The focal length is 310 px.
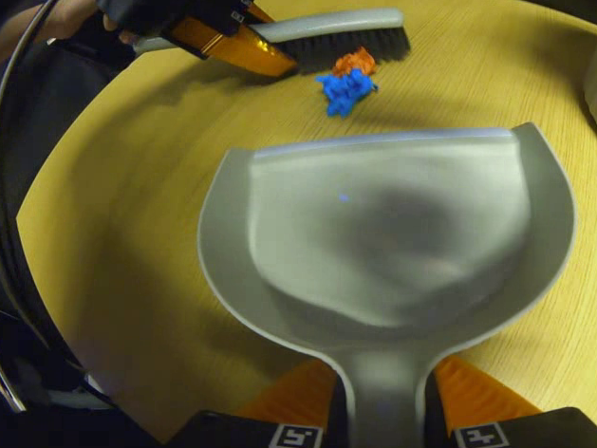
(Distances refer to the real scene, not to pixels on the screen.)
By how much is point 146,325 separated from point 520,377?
27.0 cm

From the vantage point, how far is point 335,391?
97 mm

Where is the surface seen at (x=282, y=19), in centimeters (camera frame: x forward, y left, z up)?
(34.2, 4.9, 32.3)

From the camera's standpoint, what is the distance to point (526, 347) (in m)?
0.119

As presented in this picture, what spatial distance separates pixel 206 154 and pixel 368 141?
0.158 m

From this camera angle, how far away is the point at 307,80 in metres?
0.259

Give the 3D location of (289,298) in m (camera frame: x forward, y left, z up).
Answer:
(0.165, 0.007, -0.047)

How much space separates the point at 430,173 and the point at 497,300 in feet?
0.289

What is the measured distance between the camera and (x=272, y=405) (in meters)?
0.092

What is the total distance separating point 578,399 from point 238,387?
21.3 centimetres

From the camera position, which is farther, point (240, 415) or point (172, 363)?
point (172, 363)

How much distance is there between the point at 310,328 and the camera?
0.148 metres

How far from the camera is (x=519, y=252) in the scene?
12.4 cm

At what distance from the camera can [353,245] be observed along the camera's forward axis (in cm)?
16.4

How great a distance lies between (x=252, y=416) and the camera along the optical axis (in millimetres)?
85

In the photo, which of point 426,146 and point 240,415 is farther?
point 426,146

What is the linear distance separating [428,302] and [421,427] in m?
0.078

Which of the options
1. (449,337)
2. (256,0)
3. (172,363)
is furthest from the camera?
(256,0)

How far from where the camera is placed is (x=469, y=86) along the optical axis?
19.6 centimetres

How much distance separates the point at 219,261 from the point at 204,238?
1.6cm

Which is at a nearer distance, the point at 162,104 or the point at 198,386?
the point at 198,386

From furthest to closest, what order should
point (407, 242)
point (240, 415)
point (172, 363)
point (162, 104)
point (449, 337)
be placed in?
point (162, 104)
point (172, 363)
point (407, 242)
point (449, 337)
point (240, 415)

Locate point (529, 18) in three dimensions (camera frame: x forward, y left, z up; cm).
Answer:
(21.0, -25.8, 30.0)
